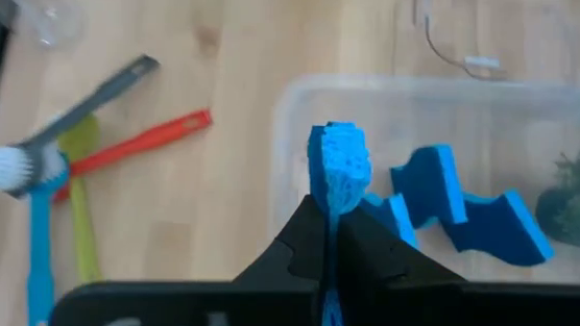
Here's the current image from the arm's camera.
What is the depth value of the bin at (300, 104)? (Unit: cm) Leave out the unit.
24.6
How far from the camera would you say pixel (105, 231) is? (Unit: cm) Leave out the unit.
35.1
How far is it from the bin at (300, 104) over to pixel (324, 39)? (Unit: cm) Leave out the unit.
20.0
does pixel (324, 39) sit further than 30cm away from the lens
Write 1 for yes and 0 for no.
1
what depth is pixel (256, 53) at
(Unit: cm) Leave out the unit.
40.0
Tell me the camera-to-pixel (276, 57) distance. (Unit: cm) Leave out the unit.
40.1
